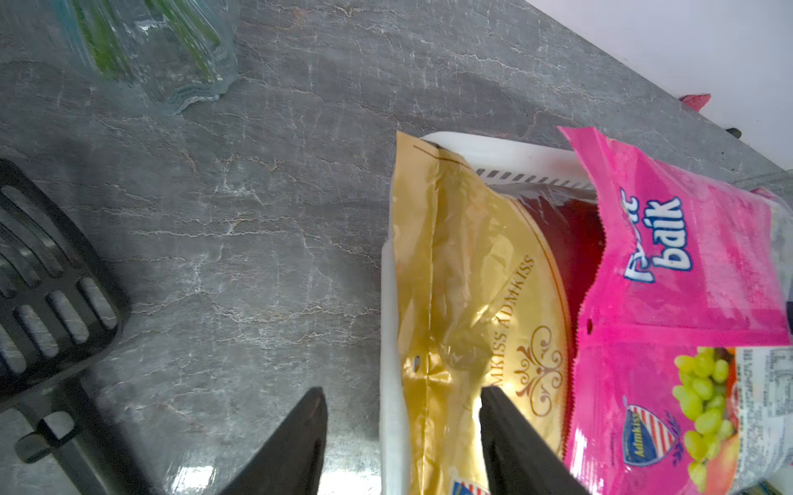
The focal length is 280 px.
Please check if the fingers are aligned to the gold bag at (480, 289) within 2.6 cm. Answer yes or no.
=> no
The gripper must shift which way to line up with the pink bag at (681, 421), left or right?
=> Right.
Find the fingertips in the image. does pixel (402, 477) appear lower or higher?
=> Pixel (402, 477) is lower in the image.
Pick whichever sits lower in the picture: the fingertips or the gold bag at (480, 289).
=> The fingertips are lower in the picture.
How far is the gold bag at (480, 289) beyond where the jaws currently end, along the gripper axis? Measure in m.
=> Still 0.052 m.
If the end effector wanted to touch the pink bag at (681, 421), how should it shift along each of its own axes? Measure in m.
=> The gripper should go 0.156 m to the right, 0.064 m down and 0.033 m forward.
